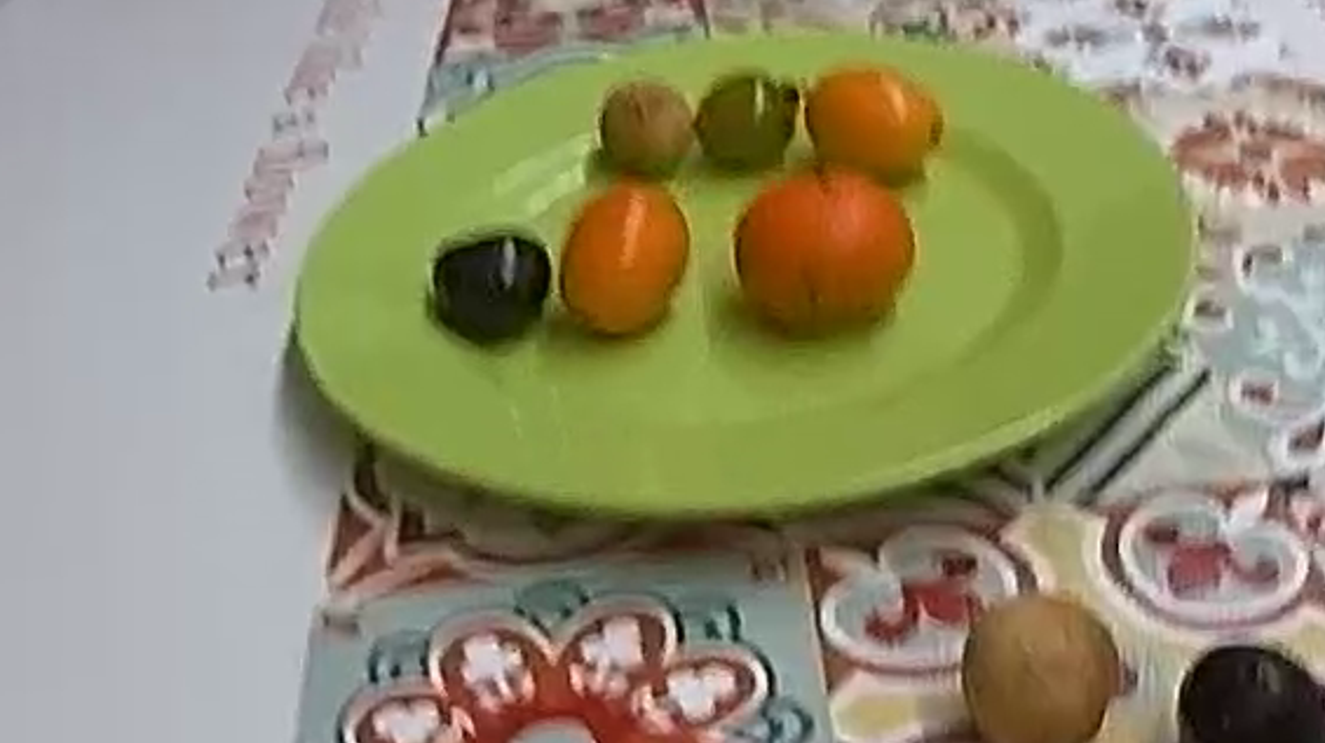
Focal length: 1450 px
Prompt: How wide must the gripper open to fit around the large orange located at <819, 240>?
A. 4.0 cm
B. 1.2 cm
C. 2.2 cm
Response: A

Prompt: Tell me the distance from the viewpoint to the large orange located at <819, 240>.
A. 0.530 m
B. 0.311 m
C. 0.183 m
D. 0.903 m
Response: B

